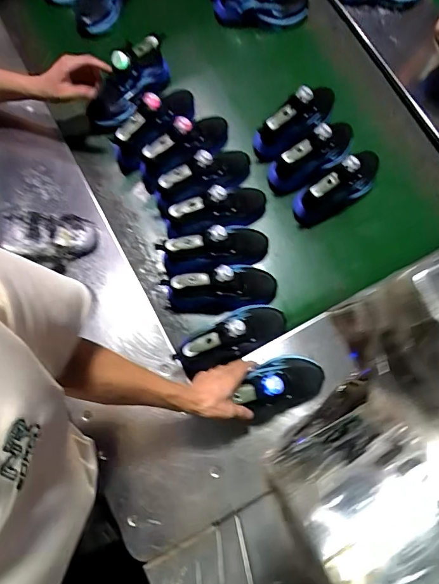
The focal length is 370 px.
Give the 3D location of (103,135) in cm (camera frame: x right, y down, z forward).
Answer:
(-28.2, -38.0, 90.2)

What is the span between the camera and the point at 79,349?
18.09 inches

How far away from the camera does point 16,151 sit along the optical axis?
86.9 centimetres

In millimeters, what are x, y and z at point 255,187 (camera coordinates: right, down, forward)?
(84, -243, 864)

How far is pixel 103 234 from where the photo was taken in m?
0.818

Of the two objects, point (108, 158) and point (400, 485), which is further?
point (108, 158)

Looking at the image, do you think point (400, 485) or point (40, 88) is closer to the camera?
point (400, 485)

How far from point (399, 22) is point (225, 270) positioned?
85.0 centimetres

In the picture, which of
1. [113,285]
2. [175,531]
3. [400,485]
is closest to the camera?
[400,485]

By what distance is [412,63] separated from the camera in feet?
3.619

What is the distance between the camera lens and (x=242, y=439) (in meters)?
0.727

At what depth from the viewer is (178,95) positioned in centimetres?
89.1

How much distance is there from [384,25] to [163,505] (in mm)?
1236

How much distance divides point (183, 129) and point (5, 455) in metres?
0.721

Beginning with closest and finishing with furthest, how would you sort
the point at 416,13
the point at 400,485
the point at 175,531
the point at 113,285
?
the point at 400,485
the point at 175,531
the point at 113,285
the point at 416,13

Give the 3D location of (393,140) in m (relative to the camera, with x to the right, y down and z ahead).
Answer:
(0.479, -0.416, 1.021)

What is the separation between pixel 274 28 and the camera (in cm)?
93.9

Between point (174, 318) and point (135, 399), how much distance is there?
0.976 feet

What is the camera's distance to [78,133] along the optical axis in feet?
3.000

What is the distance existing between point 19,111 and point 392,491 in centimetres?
103.4

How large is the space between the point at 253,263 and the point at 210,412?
1.201 feet

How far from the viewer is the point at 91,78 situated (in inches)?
29.41
